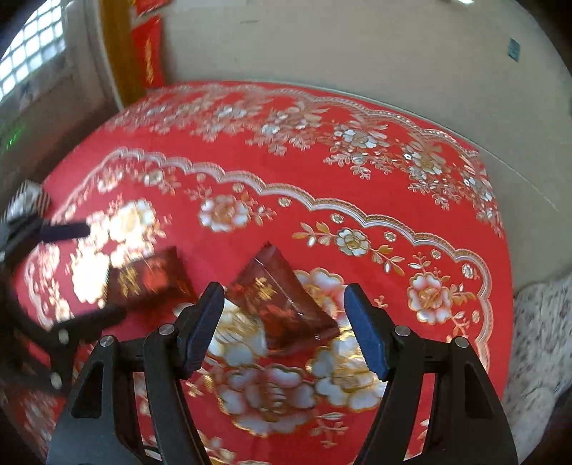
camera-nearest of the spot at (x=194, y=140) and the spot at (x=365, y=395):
The spot at (x=365, y=395)
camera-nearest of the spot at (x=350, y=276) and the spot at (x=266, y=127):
The spot at (x=350, y=276)
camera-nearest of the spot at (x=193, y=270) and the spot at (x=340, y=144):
The spot at (x=193, y=270)
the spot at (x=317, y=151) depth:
10 inches
